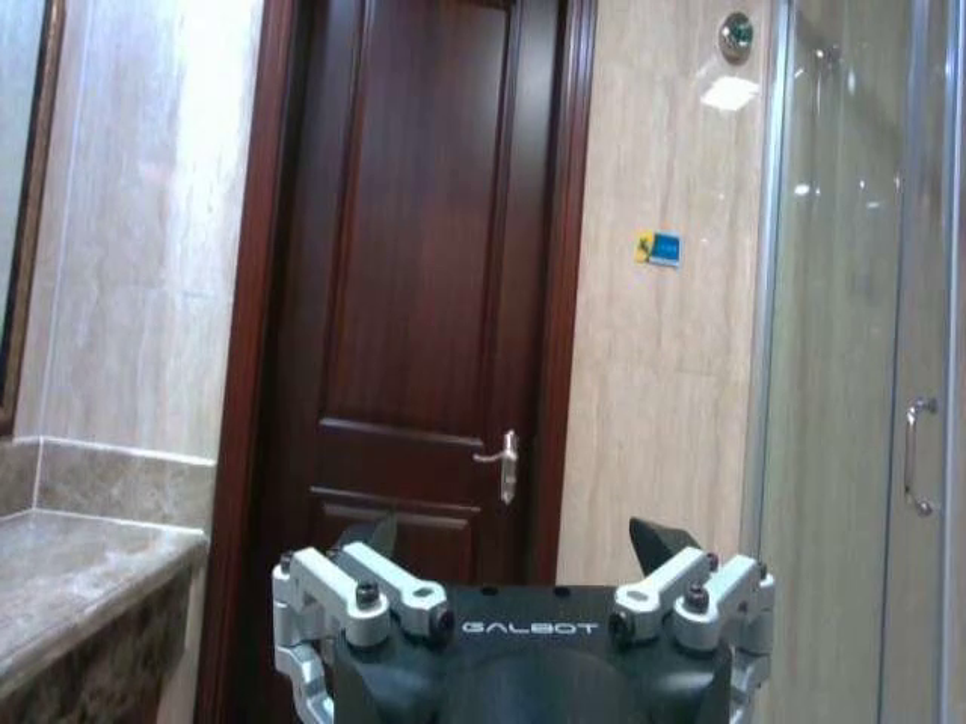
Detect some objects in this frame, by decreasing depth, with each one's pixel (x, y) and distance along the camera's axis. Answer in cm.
round metal wall fixture: [735, 38]; 135.6 cm
dark brown wooden door: [406, 331]; 131.1 cm
blue and yellow sign: [652, 246]; 130.8 cm
framed mirror: [30, 30]; 103.0 cm
glass shower door: [853, 462]; 102.3 cm

